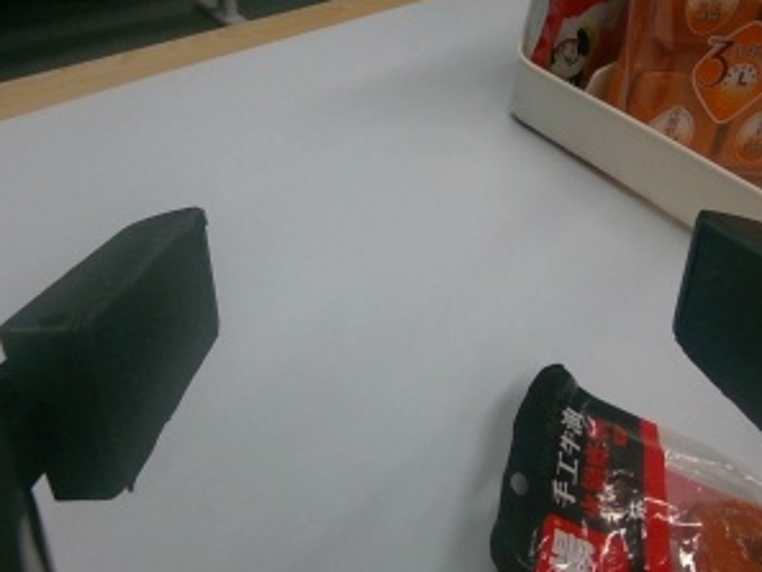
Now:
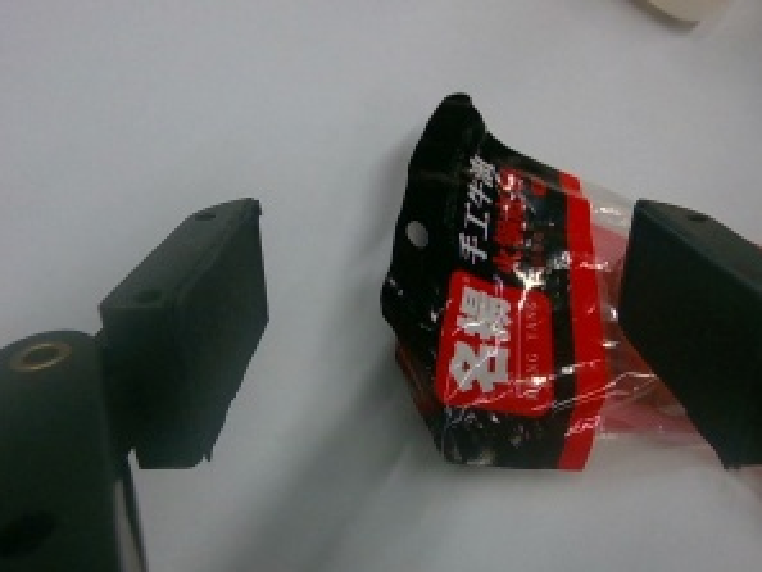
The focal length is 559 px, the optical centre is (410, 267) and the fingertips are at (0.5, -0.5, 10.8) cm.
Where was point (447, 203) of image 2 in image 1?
[543, 454]
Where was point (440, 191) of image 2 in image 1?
[537, 444]
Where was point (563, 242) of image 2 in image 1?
[640, 491]
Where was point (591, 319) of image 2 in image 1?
[662, 569]
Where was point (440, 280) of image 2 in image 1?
[536, 525]
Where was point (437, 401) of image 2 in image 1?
out of view
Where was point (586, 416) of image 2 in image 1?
out of view
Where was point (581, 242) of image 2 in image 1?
[656, 491]
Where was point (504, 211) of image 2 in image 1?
[590, 458]
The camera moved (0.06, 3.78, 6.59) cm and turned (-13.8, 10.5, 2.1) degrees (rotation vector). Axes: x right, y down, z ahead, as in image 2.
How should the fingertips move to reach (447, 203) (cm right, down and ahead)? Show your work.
In image 1: (543, 454)
Lens distortion: small
Without the rotation = (543, 454) rotated by (13.8, -10.5, -2.1) degrees = (438, 307)
Disparity in y = 307 − 203 = 104 px
Pixels from centre = 307 − 267 = 40 px
Depth = (focal length × move down − pixels from centre × move ahead) ÷ disparity = (559 × 3.78 − 40 × 6.59) ÷ 104 = (2113.02 − 263.6) ÷ 104 = 1849.42 ÷ 104 = 17.8 cm
Right of the camera = (x − centre x) × depth ÷ focal length = (447 − 410) × 17.8 ÷ 559 = 1.2 cm
Down from the camera = (y − centre y) × depth ÷ focal length = (203 − 267) × 17.8 ÷ 559 = -2.0 cm
From the fingertips = (right, down, depth) − fingertips = (1.2, -2.0, 17.8) − (0.5, -0.5, 10.8) = (0.7, -1.5, 7.0) cm
Is that point where the fingertips would close? no
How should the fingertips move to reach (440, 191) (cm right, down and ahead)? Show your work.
In image 1: (537, 444)
Lens distortion: small
Without the rotation = (537, 444) rotated by (13.8, -10.5, -2.1) degrees = (432, 298)
Disparity in y = 298 − 191 = 107 px
Pixels from centre = 298 − 267 = 31 px
Depth = (focal length × move down − pixels from centre × move ahead) ÷ disparity = (559 × 3.78 − 31 × 6.59) ÷ 107 = (2113.02 − 204.29) ÷ 107 = 1908.73 ÷ 107 = 17.8 cm
Right of the camera = (x − centre x) × depth ÷ focal length = (440 − 410) × 17.8 ÷ 559 = 1.0 cm
Down from the camera = (y − centre y) × depth ÷ focal length = (191 − 267) × 17.8 ÷ 559 = -2.4 cm
From the fingertips = (right, down, depth) − fingertips = (1.0, -2.4, 17.8) − (0.5, -0.5, 10.8) = (0.5, -1.9, 7.0) cm
Is that point where the fingertips would close? no
